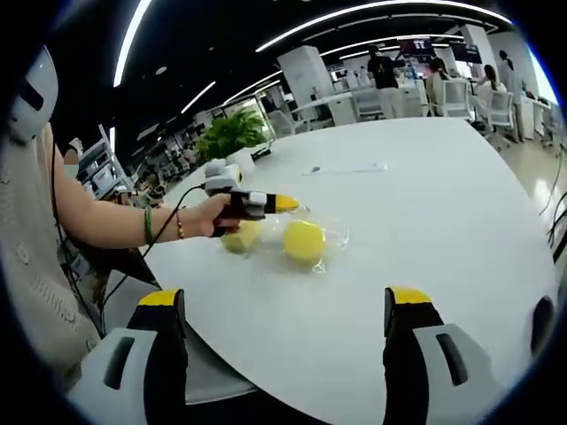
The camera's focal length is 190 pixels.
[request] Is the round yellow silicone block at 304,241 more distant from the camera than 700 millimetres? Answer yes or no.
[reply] no
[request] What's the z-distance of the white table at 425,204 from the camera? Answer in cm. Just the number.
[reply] 31.3
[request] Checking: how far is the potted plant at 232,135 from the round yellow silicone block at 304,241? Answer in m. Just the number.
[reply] 0.701
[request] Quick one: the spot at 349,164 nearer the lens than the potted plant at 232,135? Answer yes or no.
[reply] yes
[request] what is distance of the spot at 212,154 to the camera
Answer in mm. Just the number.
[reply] 871
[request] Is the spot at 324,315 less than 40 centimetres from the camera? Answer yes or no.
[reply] yes
